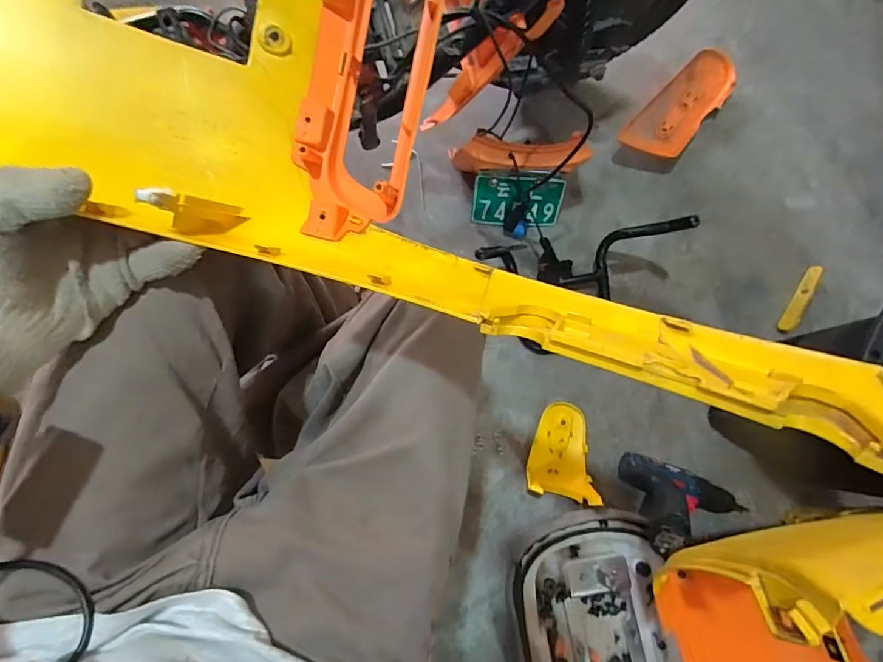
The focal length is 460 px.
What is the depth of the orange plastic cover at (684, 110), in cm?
91.6
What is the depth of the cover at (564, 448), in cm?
75.3
